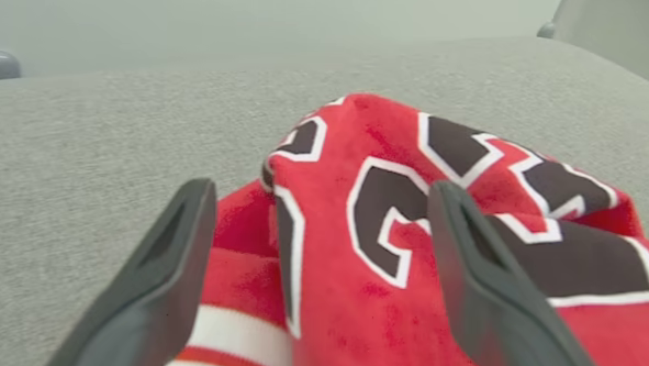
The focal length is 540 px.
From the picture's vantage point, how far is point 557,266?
121 millimetres

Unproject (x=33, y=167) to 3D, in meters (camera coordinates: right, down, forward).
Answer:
(-0.135, -0.007, 0.243)

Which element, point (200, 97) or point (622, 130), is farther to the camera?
point (622, 130)

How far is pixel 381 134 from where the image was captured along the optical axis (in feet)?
0.49

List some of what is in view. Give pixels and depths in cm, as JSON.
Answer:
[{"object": "garment", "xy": [373, 337], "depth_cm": 11.1}]

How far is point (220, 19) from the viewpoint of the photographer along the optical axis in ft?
2.23

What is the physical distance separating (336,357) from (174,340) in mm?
37

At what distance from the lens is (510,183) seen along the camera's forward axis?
0.14 metres

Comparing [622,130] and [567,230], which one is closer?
[567,230]

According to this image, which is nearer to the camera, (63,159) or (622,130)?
(63,159)

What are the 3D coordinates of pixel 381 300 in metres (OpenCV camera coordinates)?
(0.013, 0.026, 0.119)

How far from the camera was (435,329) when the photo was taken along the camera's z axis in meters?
0.12

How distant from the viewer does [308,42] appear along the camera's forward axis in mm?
777

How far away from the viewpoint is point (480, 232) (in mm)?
92

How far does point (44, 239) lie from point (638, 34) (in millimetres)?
2472

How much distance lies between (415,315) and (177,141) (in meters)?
0.20

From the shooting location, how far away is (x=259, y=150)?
11.29 inches

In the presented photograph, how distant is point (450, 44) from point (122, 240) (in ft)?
1.31
